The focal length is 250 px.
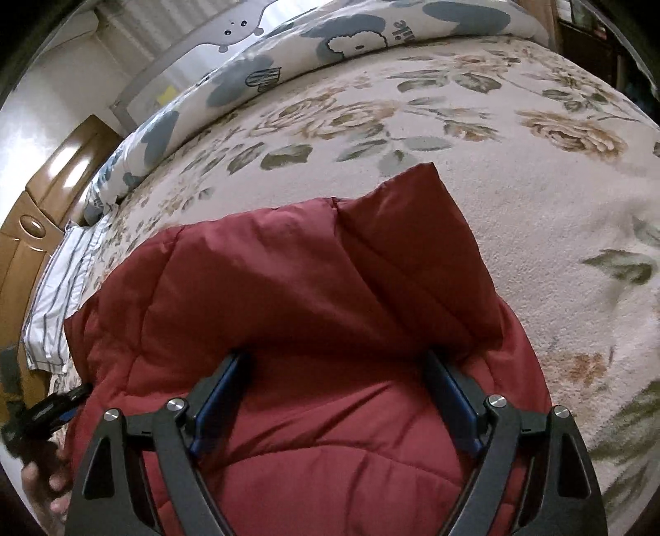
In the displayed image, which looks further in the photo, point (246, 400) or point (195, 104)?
point (195, 104)

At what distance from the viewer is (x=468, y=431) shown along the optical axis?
0.065 meters

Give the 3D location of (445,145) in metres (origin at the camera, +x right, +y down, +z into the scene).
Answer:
(0.112, -0.137, 0.212)

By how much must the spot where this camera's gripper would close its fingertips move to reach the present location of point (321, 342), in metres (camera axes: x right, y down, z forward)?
(-0.007, -0.010, -0.020)

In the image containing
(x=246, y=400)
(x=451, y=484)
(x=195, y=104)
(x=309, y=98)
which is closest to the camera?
(x=451, y=484)

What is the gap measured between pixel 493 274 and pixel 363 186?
0.469ft

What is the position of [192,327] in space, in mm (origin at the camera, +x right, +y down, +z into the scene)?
(-75, 25, 117)

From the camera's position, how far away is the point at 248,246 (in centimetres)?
11.4

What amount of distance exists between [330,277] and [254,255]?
1.45 inches

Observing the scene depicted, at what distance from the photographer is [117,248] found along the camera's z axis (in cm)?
48.0

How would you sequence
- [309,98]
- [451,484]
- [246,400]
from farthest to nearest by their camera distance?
1. [309,98]
2. [246,400]
3. [451,484]

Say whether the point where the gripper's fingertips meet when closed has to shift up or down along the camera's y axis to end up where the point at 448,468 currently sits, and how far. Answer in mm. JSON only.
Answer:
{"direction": "down", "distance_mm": 36}

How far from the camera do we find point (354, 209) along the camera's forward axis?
0.107 meters

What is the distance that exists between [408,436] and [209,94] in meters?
0.838

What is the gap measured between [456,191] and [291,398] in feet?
0.624

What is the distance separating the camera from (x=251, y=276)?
109 mm

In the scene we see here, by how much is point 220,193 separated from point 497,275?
35.5cm

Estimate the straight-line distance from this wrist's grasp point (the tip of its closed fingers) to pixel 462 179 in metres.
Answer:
0.174

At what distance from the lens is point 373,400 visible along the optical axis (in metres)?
0.100

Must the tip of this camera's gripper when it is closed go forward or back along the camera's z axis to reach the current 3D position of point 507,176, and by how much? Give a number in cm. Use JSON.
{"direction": "forward", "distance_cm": 3.9}

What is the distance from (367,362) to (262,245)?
0.237 feet

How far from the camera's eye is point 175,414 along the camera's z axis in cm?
6.3

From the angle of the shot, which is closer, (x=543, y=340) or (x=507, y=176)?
(x=543, y=340)

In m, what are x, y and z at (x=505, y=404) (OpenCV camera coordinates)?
(0.059, 0.042, 0.065)

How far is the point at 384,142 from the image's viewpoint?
0.247 m

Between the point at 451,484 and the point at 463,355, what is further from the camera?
the point at 463,355

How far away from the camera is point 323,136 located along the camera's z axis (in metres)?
0.297
